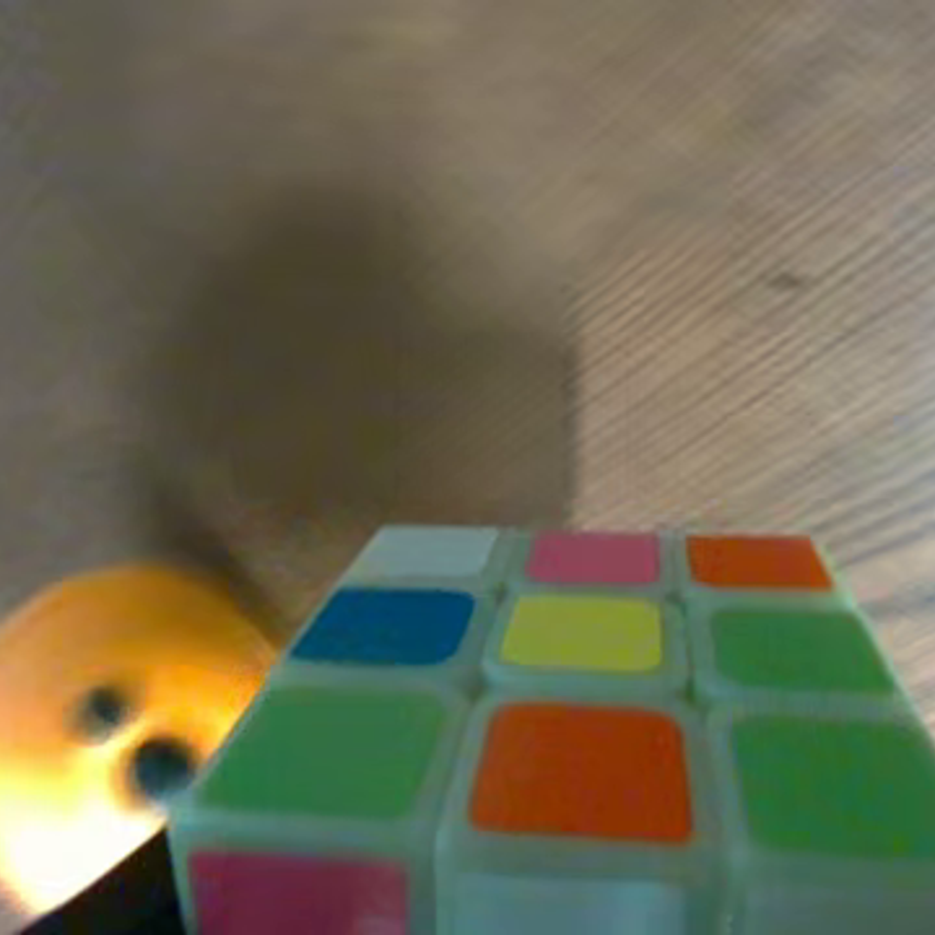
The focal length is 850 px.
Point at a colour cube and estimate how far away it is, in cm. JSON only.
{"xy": [580, 738], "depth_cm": 6.7}
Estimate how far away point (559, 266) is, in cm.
15.1
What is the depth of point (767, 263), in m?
0.143
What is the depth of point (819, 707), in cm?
7.2
